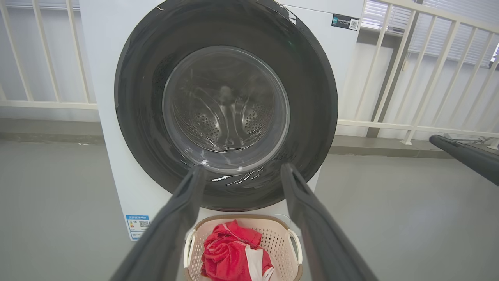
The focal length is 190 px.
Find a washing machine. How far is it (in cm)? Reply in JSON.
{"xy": [217, 85], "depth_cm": 47.5}
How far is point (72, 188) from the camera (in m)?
0.747
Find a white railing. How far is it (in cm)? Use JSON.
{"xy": [414, 126], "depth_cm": 155.7}
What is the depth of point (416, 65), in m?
1.385
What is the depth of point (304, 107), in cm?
45.6
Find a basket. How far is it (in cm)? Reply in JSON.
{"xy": [286, 260], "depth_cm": 56.2}
